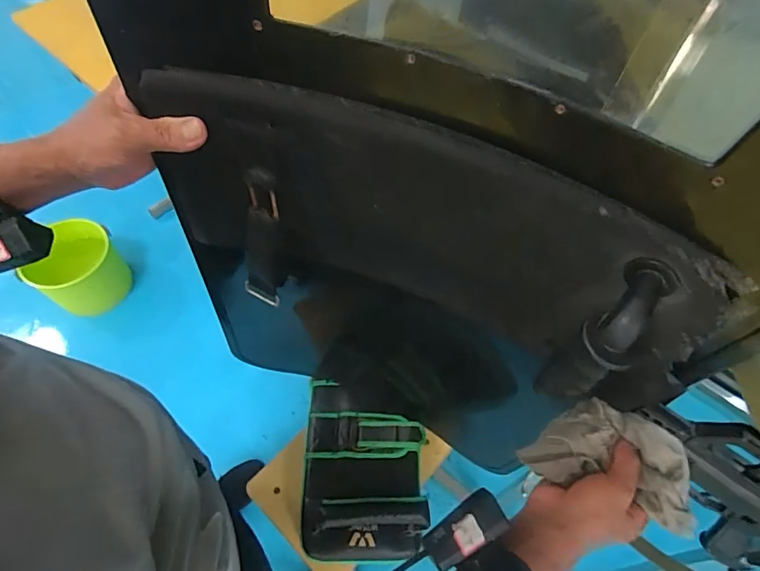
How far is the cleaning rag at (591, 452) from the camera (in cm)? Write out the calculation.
Endpoints: (517, 451), (694, 525)
Physical span ≈ 17.5 cm
Span in the image = √((694 - 517)² + (525 - 451)²) = 192 px
Focal length ≈ 450 px
Depth = focal length · physical span / span in the image = 450 · 17.5 / 192 = 41.0 cm
